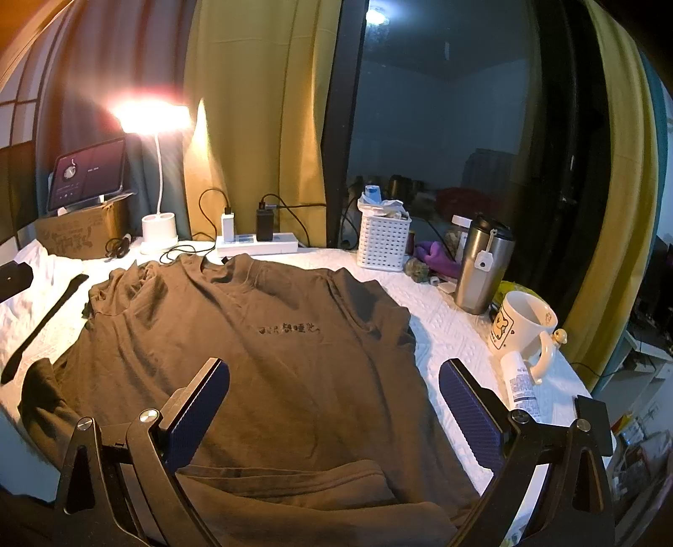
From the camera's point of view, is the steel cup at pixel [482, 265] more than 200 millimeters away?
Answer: yes
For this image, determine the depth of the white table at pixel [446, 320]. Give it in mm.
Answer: 397
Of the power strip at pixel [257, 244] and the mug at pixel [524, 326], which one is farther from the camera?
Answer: power strip
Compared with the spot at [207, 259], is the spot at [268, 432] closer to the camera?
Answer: yes
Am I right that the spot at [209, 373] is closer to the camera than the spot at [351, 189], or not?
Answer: yes
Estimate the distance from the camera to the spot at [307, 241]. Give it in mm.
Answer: 609
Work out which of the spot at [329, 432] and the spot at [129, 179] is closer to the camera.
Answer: spot at [329, 432]
